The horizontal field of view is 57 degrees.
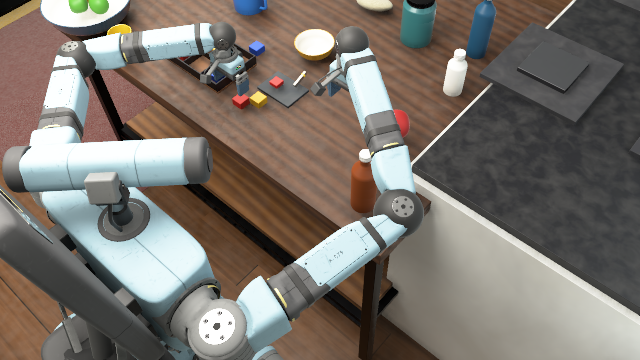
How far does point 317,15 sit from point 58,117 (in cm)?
106.2

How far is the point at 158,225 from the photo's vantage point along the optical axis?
3.741 feet

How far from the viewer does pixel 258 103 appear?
1848 millimetres

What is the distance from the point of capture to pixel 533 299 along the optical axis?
5.239ft

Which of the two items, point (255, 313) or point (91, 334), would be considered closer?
point (255, 313)

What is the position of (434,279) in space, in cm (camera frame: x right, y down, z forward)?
(37.3, 32.4, 191.2)

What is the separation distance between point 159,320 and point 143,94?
233.4 cm

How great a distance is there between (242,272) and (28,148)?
1557 millimetres

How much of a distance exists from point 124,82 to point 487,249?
2.397 metres

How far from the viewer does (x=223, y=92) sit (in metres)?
1.916

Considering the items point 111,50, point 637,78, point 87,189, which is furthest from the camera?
point 637,78

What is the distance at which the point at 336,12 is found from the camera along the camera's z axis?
2.150m

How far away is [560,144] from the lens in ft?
5.437

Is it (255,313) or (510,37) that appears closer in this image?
(255,313)

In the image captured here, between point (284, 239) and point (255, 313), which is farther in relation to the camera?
point (284, 239)

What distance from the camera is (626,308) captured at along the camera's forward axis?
1.390m

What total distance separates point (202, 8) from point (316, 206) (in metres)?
0.995

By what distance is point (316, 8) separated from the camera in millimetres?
2167

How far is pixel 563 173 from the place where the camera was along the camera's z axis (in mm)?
1596

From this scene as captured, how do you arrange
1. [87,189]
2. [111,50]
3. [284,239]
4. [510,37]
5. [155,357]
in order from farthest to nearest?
[284,239]
[510,37]
[111,50]
[155,357]
[87,189]

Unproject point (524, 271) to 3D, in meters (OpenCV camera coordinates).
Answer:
(0.538, 0.241, 1.544)

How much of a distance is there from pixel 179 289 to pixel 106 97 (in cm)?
167.6

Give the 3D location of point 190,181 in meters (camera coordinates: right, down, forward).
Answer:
(-0.236, 0.003, 1.072)
